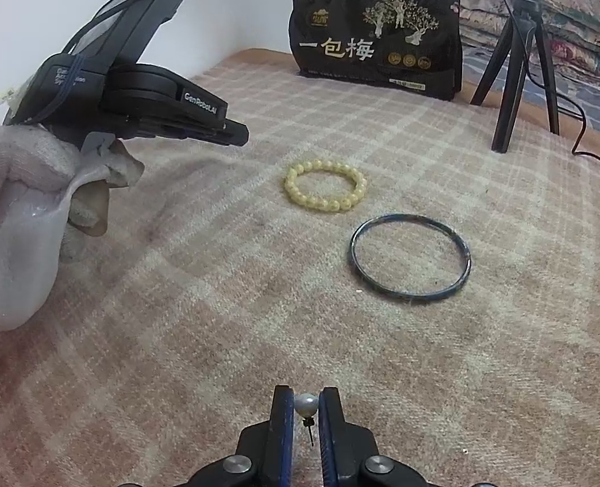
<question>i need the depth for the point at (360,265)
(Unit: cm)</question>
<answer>Looks like 19.1 cm.</answer>
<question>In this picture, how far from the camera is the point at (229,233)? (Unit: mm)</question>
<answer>It's about 222 mm away.</answer>
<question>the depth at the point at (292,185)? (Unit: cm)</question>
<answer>Roughly 25.3 cm from the viewpoint.</answer>
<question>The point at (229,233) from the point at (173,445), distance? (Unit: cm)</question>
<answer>Straight line: 13.3 cm.</answer>
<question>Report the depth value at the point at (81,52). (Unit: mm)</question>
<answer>About 136 mm.</answer>
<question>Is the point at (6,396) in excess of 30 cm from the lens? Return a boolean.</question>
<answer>false</answer>
